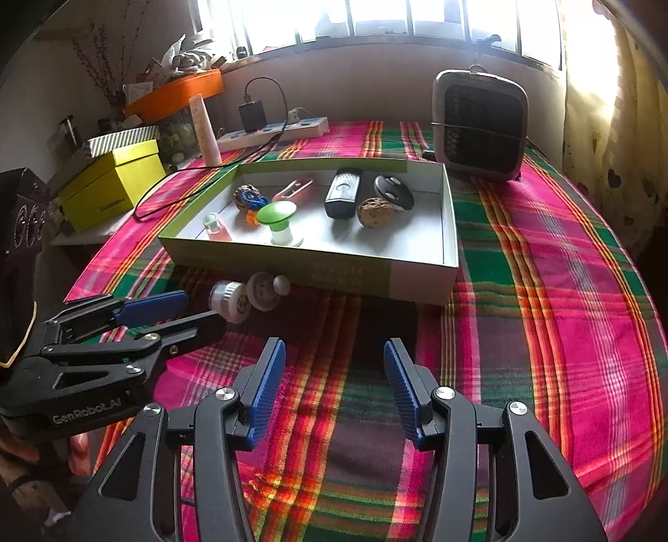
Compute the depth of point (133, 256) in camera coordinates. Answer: 25.4 cm.
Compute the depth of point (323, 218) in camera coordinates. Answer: 23.2 cm.
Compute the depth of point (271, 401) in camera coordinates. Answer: 9.0 cm.
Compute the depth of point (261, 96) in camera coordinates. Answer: 54.4 cm.
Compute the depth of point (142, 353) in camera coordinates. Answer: 8.7 cm.
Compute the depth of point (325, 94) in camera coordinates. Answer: 51.9 cm.
